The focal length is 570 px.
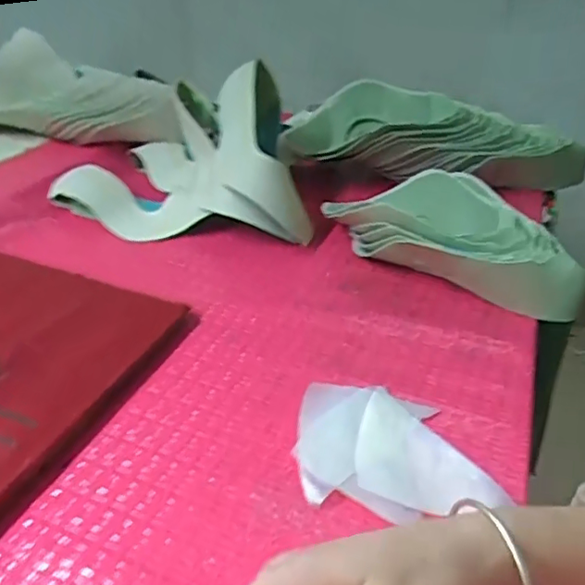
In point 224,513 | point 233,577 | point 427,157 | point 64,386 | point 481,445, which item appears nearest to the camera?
point 233,577

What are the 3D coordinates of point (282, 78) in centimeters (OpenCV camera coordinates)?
(-3.7, -82.0, 218.6)

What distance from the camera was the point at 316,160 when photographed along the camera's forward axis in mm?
856

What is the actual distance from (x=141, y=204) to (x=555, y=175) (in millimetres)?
590

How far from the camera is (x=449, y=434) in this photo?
1.476 feet

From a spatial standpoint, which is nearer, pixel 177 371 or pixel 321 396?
pixel 321 396

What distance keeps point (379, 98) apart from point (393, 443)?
0.544 meters

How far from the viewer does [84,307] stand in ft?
1.867

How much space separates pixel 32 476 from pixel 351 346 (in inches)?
11.40

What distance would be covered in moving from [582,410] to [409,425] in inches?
56.41

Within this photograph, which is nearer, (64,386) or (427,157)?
(64,386)

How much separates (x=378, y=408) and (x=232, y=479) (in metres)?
0.129

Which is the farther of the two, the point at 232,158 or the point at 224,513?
the point at 232,158

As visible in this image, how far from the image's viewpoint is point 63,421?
0.462 meters

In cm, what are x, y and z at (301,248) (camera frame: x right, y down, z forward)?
(1.0, -5.2, 67.9)

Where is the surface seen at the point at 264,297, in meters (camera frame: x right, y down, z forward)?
(-0.030, 0.005, 0.604)

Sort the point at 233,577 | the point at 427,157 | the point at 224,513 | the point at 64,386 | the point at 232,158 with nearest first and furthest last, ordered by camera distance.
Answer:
1. the point at 233,577
2. the point at 224,513
3. the point at 64,386
4. the point at 232,158
5. the point at 427,157

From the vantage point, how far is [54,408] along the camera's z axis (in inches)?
18.72

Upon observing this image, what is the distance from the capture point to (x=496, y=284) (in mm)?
573

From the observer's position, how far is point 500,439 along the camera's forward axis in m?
0.447

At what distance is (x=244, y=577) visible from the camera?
35.5cm

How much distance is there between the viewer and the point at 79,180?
0.816 m

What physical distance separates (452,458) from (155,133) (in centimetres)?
72.7
